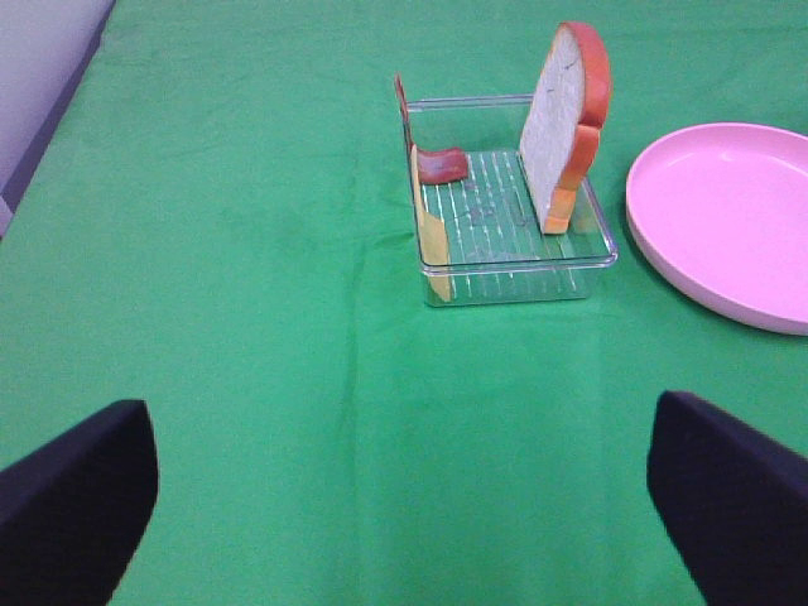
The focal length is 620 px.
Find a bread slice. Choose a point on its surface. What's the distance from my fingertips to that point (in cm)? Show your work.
Where the fingertips would meet: at (401, 439), depth ≈ 12.1 cm
Bread slice: at (564, 120), depth ≈ 43.7 cm
Forward = object depth − fingertip depth = 43.7 − 12.1 = 31.6 cm
Right of the fingertips ≈ 11.4 cm
Down from the fingertips ≈ -14.0 cm
Total distance = √(forward² + right² + down²) = √(31.6² + 11.4² + (-14.0)²) = 36.4 cm
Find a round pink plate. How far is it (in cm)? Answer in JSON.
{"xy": [716, 192], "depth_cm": 51.4}
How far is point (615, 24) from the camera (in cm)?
70.3
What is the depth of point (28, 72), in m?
0.590
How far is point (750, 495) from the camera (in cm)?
9.2
